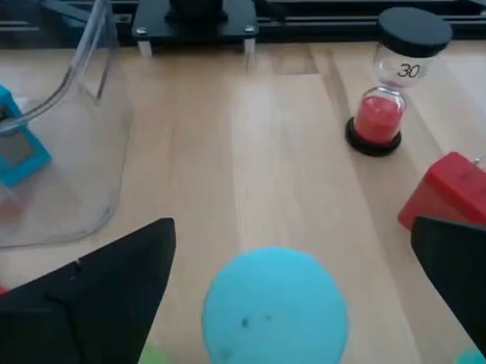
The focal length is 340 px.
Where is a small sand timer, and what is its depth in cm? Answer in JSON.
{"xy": [414, 31], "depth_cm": 20.7}
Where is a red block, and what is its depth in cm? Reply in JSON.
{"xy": [460, 193], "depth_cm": 18.8}
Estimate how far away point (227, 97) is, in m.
0.313
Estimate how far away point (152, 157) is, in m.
0.264
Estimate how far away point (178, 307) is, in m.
0.195
